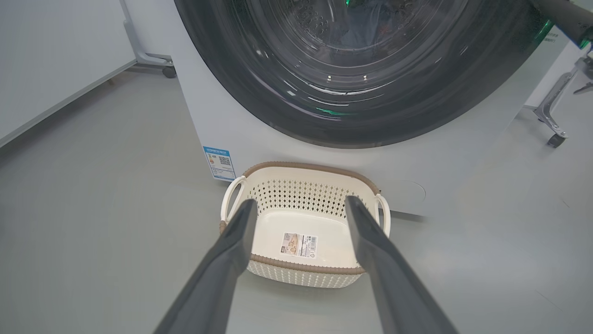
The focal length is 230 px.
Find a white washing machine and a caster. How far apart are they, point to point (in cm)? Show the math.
White washing machine: pixel (373, 87), depth ≈ 39.4 cm
Caster: pixel (167, 72), depth ≈ 104.6 cm
Offset in the image plane ≈ 81.5 cm
Depth offset = 104.6 − 39.4 = 65.2 cm
Distance = √(offset in the image plane² + depth offset²) = √(81.5² + 65.2²) = 104.4 cm
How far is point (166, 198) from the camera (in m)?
0.61
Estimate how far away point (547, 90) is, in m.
0.88
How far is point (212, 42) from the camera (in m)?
0.36
